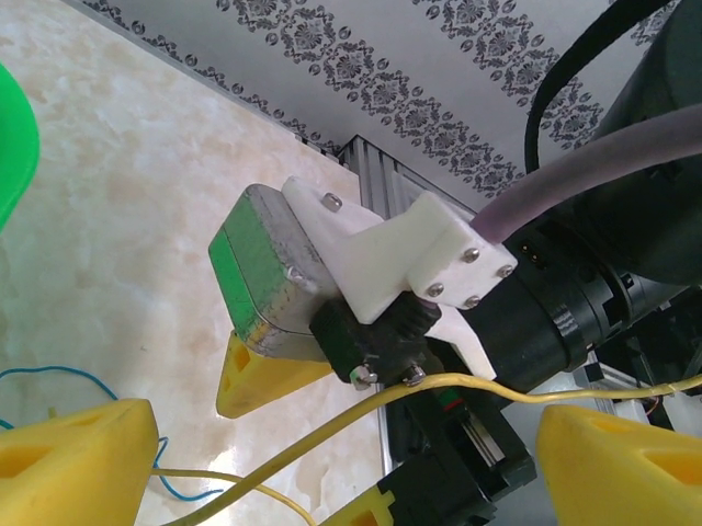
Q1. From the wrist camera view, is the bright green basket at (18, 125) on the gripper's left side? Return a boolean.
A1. True

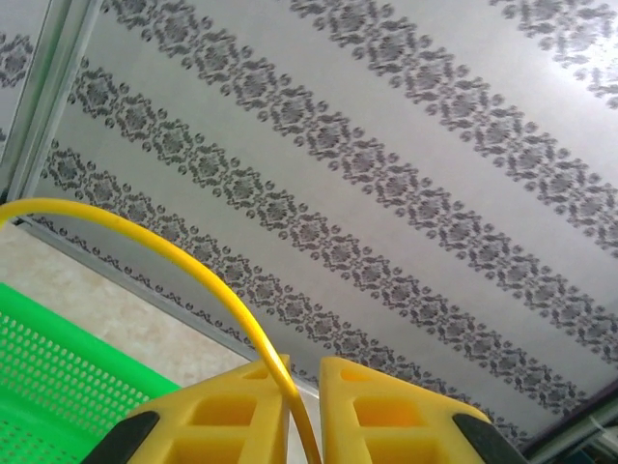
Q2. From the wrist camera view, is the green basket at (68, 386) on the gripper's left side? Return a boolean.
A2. True

